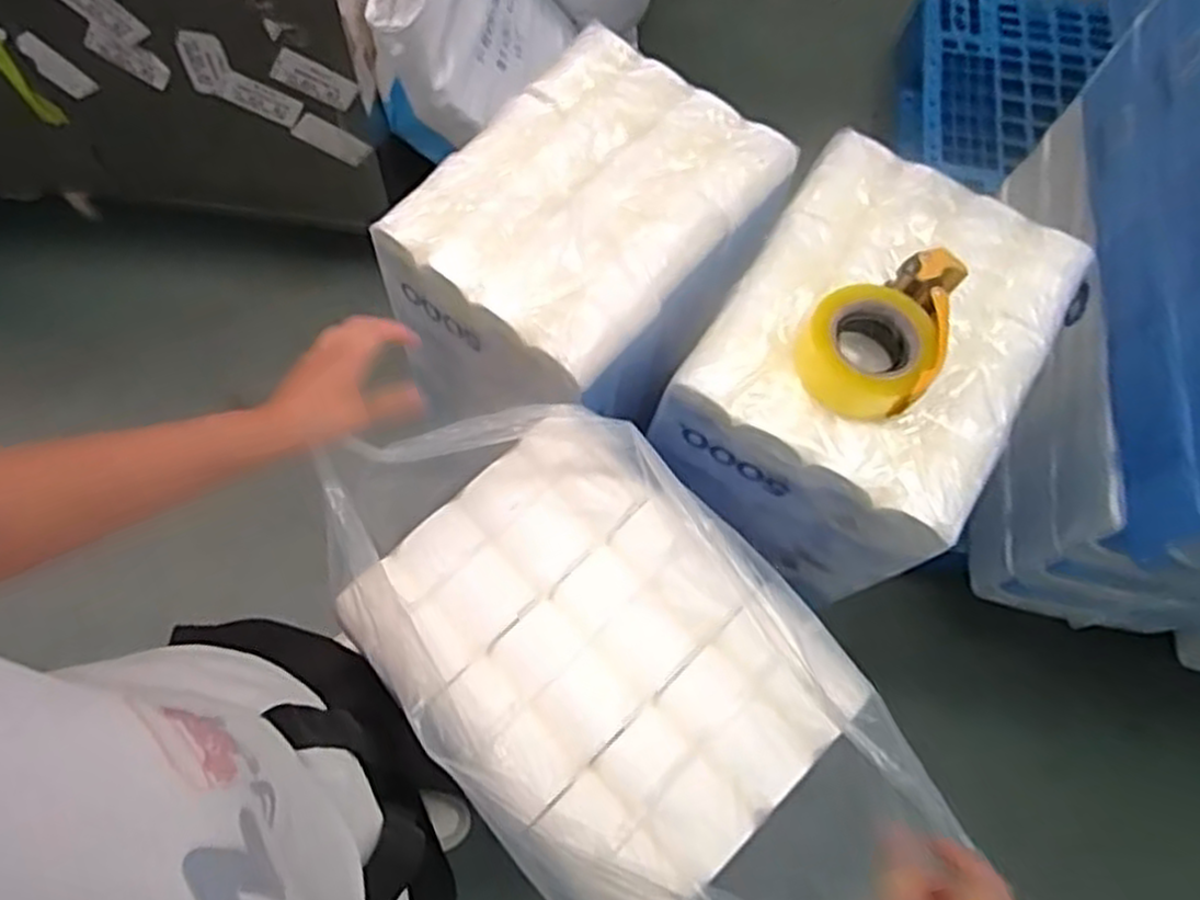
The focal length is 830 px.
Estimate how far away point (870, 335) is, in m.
0.779
